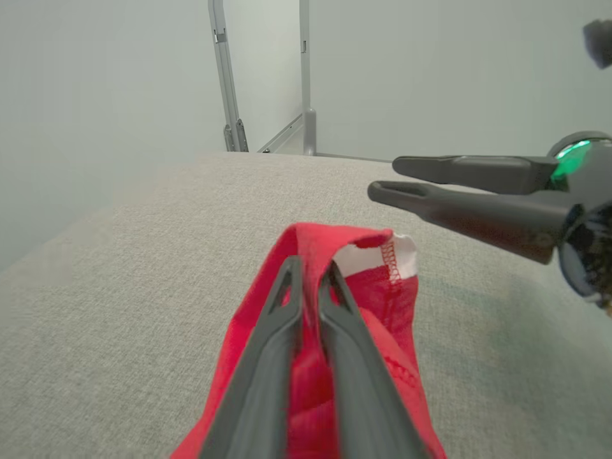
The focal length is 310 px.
Query: what is distance of the point at 109,328 to the camera
Tell me briefly.
Result: About 19.6 cm.
Query: Assess if the point at 62,74 is at a larger distance from the camera than the point at 125,342.
Result: Yes.
Query: Need depth of the point at 489,303 from the camera. Tell me briefly.
Result: Its depth is about 21.8 cm.
Query: Estimate depth: the point at 417,227. Tell me briefly.
Result: I'd estimate 29.9 cm.
Query: Distance of the point at 136,385 from the lens? Tell me briefly.
Result: I'd say 16.3 cm.
Query: For this image, determine the depth of the point at 187,50. Tell me briefly.
Result: I'd say 84.6 cm.
Query: How far from the point at 125,342 is the point at 136,385? Tell me briefly.
Result: Close to 3.3 cm.
